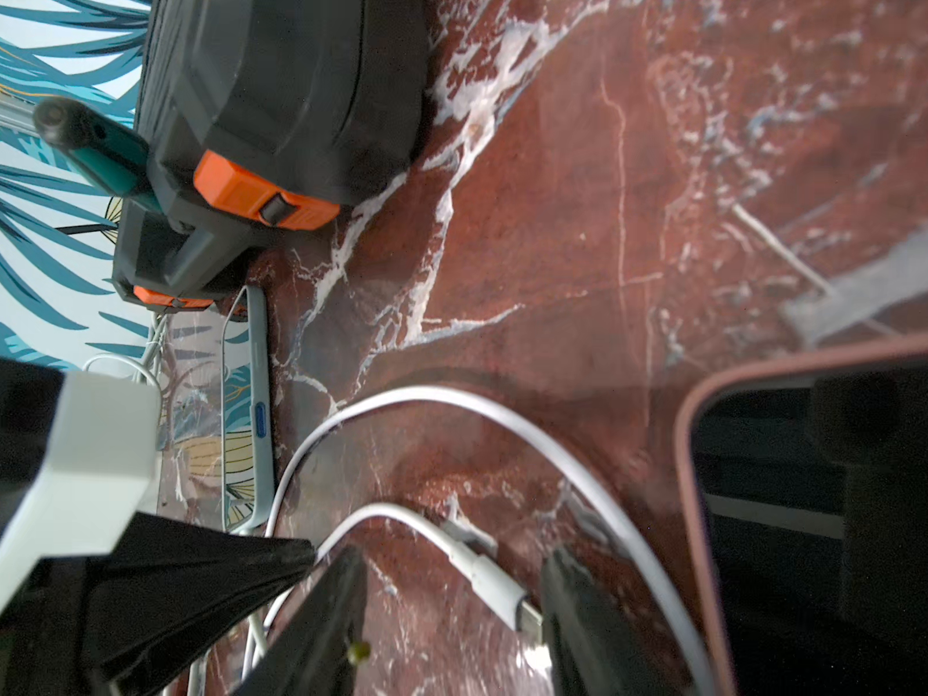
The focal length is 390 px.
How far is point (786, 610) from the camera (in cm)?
6.2
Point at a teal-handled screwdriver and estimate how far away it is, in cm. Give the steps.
Position in the image: (104, 148)
Edge pixels: (86, 177), (121, 125)
Apparent size = sqrt((121 - 86)^2 + (177 - 125)^2) = 63 px
Actual size ≈ 2.6 cm
Depth = focal length * actual size / apparent size = 390 * 2.6 / 63 = 16.1 cm
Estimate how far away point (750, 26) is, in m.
0.080
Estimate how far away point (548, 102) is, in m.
0.116
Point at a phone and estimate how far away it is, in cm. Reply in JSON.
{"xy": [254, 460], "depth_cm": 22.9}
